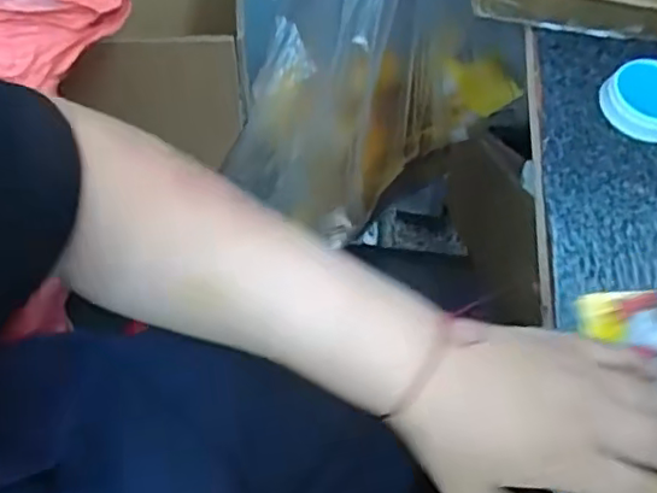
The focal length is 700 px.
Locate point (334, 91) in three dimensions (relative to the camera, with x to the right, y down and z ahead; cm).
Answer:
(0.6, -16.7, 75.5)

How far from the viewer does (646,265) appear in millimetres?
438

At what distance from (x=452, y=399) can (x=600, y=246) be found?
0.16 m

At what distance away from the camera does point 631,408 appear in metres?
0.37

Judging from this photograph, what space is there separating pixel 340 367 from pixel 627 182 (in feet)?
0.81

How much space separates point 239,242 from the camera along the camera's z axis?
0.36 metres

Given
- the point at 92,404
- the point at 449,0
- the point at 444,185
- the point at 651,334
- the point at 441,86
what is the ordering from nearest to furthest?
the point at 651,334 → the point at 92,404 → the point at 449,0 → the point at 441,86 → the point at 444,185

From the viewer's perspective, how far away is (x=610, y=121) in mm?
490

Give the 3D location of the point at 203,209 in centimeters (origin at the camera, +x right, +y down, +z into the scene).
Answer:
(-6.6, -2.0, 37.1)

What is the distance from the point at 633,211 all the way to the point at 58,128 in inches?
13.83

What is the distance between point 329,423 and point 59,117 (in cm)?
27.6

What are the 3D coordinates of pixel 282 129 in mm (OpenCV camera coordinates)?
(-52, -133, 801)

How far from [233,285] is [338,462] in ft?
0.67

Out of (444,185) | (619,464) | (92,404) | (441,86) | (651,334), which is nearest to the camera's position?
(619,464)

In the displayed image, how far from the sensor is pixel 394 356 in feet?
1.13

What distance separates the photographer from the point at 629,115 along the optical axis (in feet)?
1.60

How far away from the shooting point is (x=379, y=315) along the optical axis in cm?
34.9

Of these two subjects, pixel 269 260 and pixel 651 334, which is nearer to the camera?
pixel 269 260

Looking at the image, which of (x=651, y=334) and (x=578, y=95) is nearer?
(x=651, y=334)

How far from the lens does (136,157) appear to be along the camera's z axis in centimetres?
37.3

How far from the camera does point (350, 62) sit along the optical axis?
28.11 inches

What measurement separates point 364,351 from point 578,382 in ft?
0.36

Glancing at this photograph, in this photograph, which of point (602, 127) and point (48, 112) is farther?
point (602, 127)
